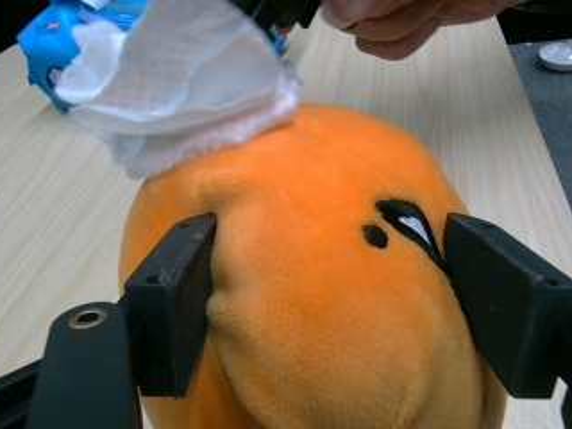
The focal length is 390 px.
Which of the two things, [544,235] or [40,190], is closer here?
[544,235]

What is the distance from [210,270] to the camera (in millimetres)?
85

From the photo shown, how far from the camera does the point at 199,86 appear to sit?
0.120 metres

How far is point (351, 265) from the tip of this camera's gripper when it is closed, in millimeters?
34

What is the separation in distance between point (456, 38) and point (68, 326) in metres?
0.366

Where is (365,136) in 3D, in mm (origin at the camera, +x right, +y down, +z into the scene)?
(21, -21, 103)

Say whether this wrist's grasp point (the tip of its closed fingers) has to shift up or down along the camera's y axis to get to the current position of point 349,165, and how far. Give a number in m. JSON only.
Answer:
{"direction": "up", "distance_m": 0.019}

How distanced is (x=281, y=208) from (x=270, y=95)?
4.3 centimetres

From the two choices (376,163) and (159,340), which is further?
(376,163)

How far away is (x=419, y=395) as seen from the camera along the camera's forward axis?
0.220ft

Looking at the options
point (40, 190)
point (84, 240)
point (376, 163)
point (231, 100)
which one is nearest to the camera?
point (376, 163)

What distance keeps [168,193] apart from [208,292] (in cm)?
3.4

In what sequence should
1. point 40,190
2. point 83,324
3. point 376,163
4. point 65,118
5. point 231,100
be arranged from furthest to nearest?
point 65,118, point 40,190, point 231,100, point 376,163, point 83,324

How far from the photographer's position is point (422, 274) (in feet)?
0.272

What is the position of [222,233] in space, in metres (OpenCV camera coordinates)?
(-0.014, 0.004, 0.088)

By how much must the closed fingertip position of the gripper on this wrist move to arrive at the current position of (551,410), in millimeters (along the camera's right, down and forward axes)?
(82, 63, 22)

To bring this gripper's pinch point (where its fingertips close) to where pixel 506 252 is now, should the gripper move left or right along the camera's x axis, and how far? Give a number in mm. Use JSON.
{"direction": "right", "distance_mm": 30}

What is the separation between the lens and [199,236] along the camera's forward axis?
8.3 cm

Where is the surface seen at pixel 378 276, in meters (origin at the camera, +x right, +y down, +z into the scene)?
(0.019, 0.013, 0.078)

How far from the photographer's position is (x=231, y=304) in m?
0.078

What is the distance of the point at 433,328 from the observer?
0.246 feet

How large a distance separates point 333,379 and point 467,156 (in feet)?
0.666

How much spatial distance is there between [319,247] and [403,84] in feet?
0.830

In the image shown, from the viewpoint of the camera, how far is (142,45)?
0.380 feet

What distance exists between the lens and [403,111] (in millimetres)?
272

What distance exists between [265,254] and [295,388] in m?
0.026

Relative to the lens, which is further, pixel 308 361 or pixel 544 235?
pixel 544 235
